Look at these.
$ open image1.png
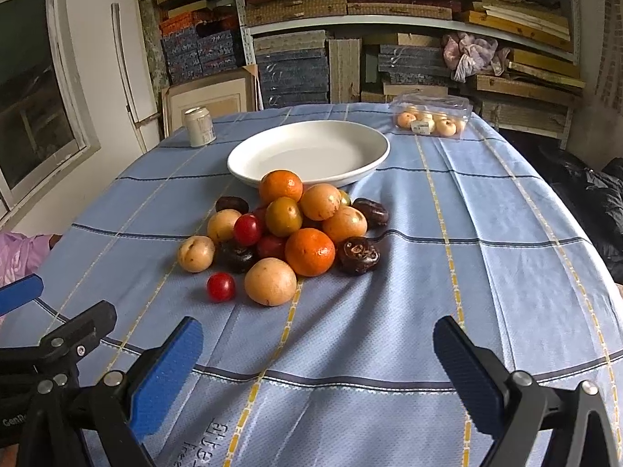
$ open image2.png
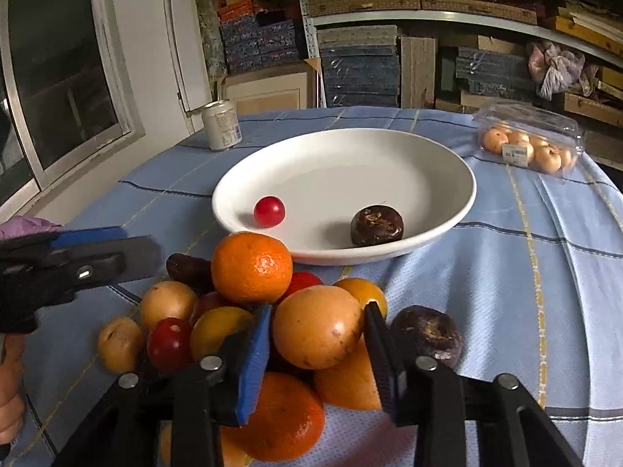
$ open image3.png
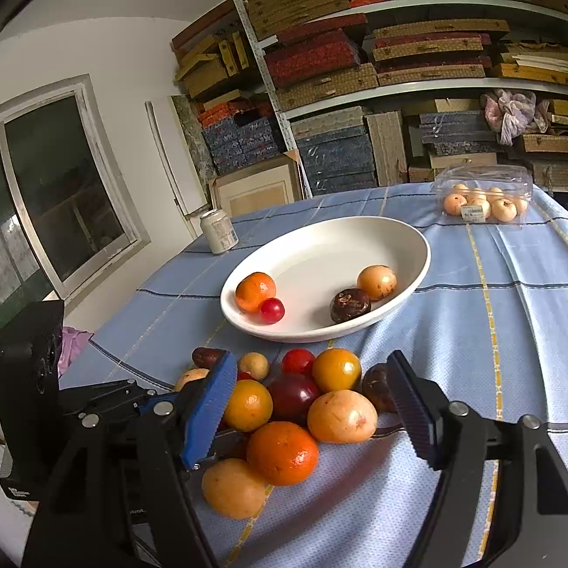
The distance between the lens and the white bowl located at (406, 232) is 32.8 centimeters.
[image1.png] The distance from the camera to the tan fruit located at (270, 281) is 23.5 centimeters.
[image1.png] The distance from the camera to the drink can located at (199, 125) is 55.7 centimeters.
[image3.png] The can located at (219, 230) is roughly 6.4 centimeters across.
